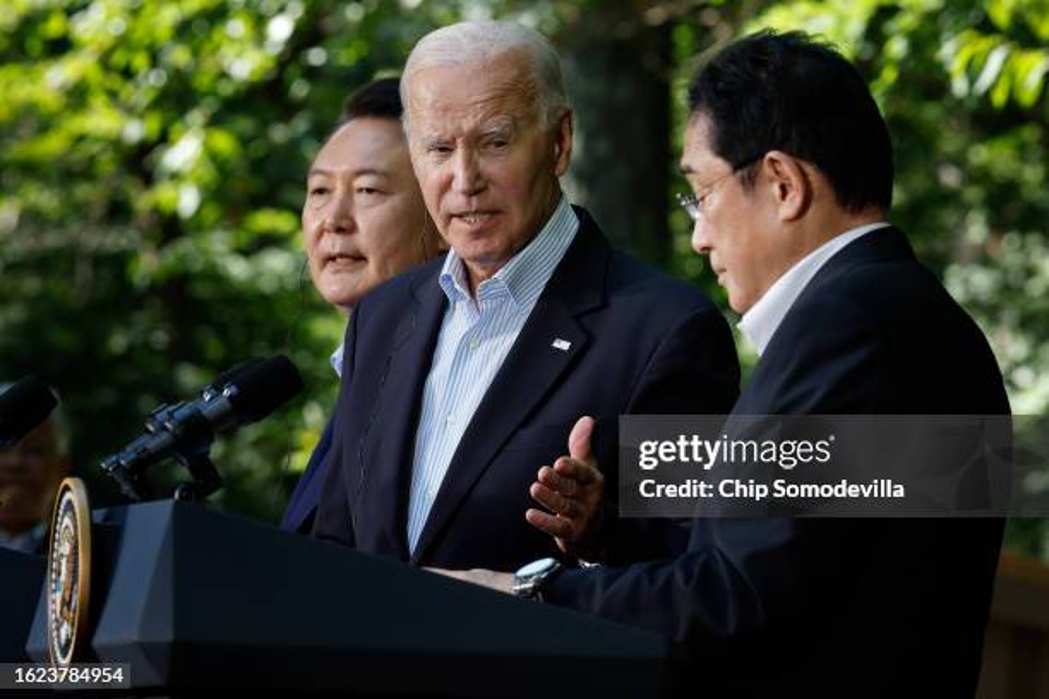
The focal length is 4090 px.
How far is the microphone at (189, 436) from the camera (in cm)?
621.9
